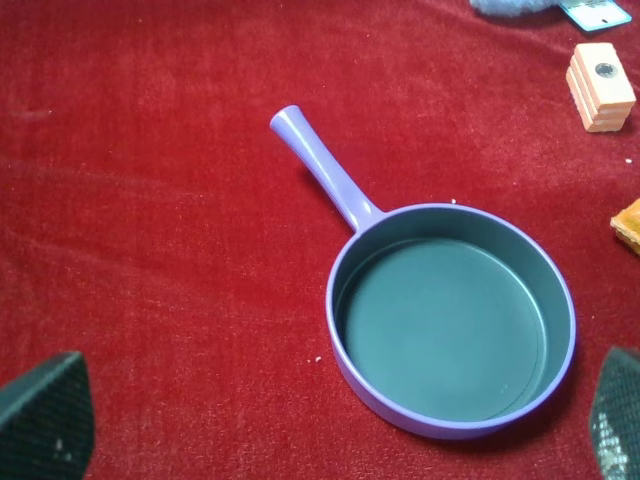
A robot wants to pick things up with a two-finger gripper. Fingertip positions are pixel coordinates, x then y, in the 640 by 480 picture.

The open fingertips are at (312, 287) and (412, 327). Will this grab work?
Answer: Yes

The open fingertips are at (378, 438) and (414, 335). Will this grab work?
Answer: Yes

